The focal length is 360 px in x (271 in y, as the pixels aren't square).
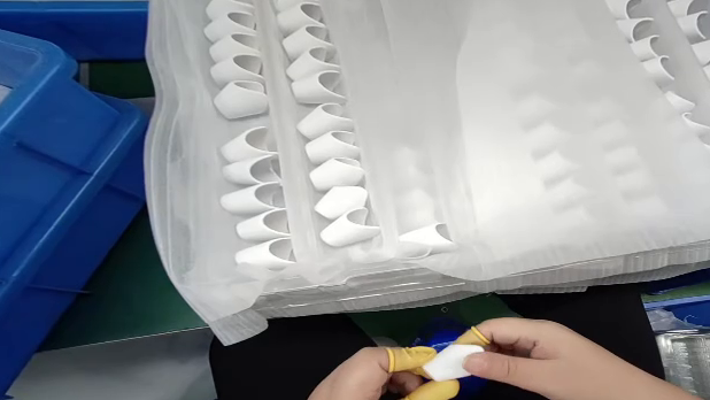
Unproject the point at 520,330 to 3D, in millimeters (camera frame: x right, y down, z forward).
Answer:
(103, 108, 200)

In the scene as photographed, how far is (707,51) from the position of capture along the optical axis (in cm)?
29.5

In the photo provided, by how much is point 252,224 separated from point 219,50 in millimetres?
192

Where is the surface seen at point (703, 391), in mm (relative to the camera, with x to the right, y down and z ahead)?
(490, 347, 327)

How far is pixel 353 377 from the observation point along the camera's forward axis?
18.4 cm

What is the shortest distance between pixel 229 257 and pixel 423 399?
176mm

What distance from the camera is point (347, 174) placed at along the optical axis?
0.953 feet

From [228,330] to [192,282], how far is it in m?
0.066

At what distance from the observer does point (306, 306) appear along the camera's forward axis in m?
0.272

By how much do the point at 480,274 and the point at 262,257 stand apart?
14.2 centimetres

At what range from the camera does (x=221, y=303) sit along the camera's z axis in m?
0.234

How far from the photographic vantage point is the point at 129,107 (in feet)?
1.368

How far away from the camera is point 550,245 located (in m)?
0.196

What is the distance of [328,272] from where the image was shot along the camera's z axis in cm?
22.6

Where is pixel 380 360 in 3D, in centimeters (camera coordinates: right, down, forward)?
(1.0, 11.9, 18.9)

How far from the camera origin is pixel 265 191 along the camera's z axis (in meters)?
0.301
